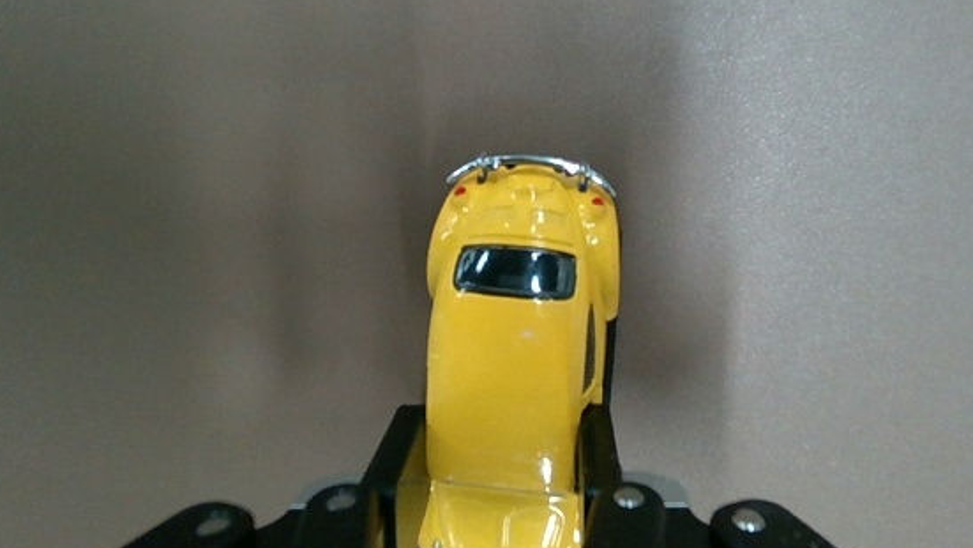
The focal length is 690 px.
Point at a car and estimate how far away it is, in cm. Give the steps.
Position in the image: (525, 248)
Edges: (427, 366), (607, 371)
Apparent size = sqrt((607 - 427)^2 + (371 - 366)^2) = 180 px
True size: about 4.0 cm
Depth = focal length * true size / apparent size = 690 * 4.0 / 180 = 15.3 cm
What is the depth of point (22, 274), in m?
0.188
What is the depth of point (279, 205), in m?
0.178
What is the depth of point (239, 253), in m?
0.181
